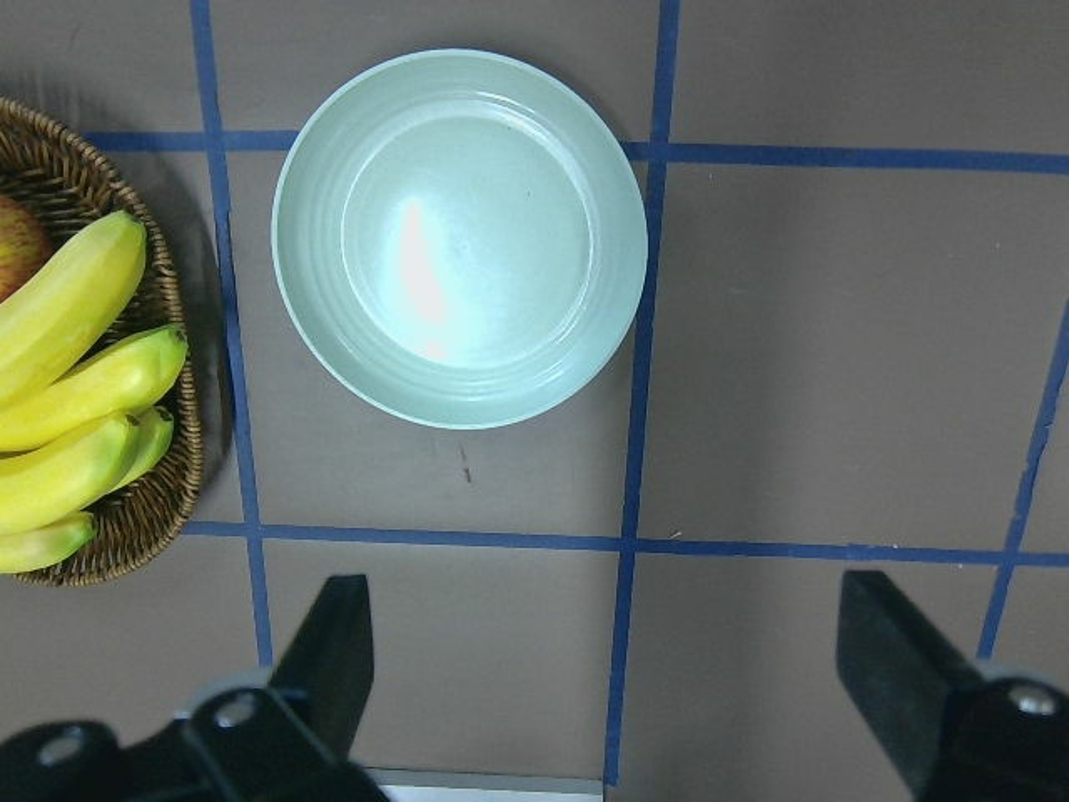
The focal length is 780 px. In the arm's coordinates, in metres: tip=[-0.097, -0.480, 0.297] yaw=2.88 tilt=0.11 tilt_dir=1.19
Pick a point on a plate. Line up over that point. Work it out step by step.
Plate: pixel (458, 218)
Going straight down, the gripper lands at: (586, 311)
Offset right in the image: about -0.069 m
Offset up in the image: about 0.051 m
Image right, in the arm's axes = (cos(yaw), sin(yaw)) = (cos(2.88), sin(2.88)) = (-0.966, 0.259)
Image up, in the arm's axes = (-sin(yaw), cos(yaw)) = (-0.259, -0.966)
Move = offset right * image right + offset up * image up = -0.069 * (-0.966, 0.259) + 0.051 * (-0.259, -0.966) = (0.053, -0.067) m
Target = tip + move = (-0.097, -0.480) + (0.053, -0.067) = (-0.044, -0.547) m
Distance to move = sqrt(0.053^2 + (-0.067)^2) = 0.085 m
Lined up before the move (within 0.02 m)? 0.085 >= 0.02, so no
